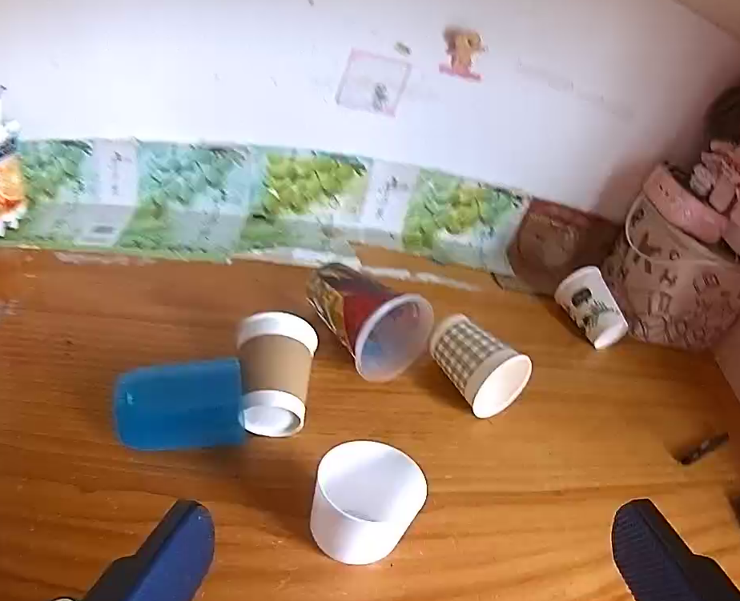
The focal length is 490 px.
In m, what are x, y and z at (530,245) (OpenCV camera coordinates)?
(0.232, -0.084, 0.690)

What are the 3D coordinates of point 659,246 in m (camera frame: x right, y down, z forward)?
(0.374, -0.081, 0.564)

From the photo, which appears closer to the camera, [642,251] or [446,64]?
[446,64]

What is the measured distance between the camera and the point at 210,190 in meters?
0.61

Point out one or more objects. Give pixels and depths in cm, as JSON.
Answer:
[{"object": "blue cup", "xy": [179, 403], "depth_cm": 33.8}, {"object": "brown sleeved cup", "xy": [273, 375], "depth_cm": 37.4}, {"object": "wooden desk", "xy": [7, 535], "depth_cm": 26.7}, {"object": "dark pen", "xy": [704, 447], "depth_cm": 46.4}, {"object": "checked cup", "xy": [480, 365], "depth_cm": 42.8}, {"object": "small white printed cup", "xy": [592, 307], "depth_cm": 56.5}]

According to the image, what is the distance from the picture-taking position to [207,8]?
0.47 meters

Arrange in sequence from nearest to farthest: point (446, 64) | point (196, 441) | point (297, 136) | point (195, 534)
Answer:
1. point (195, 534)
2. point (196, 441)
3. point (446, 64)
4. point (297, 136)

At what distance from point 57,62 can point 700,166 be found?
841 millimetres

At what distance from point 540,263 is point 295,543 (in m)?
0.54

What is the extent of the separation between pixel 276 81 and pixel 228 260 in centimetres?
21.9

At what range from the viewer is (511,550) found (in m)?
0.35

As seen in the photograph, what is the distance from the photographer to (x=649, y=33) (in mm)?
478

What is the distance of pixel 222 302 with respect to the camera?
50.9 centimetres

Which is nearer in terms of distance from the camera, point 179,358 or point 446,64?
point 179,358

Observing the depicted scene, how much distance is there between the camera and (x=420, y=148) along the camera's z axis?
59.5 cm

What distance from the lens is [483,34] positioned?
1.643 feet

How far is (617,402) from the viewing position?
0.51 m

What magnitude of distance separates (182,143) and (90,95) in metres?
0.14
